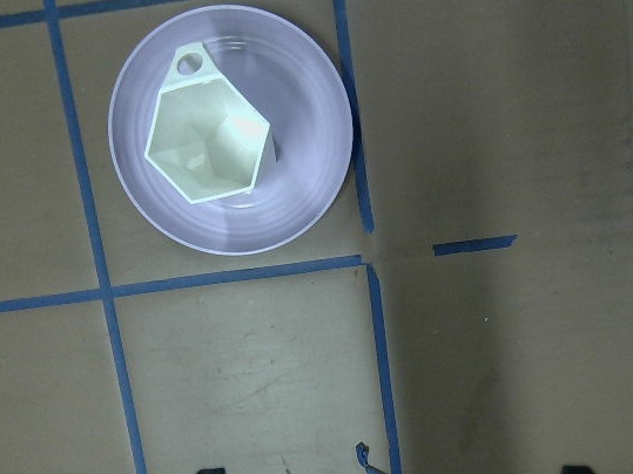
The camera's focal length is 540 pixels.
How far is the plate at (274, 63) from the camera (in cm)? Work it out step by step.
Physical size ~ 20.0 cm
Opposite edges: (108, 129), (351, 129)
Size in pixels = 351 - 108 = 243 px
Distance = focal length * physical size / size in pixels = 540 * 20.0 / 243 = 44.4 cm
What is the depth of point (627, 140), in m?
0.468
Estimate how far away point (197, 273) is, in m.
0.488
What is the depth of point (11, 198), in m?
0.477
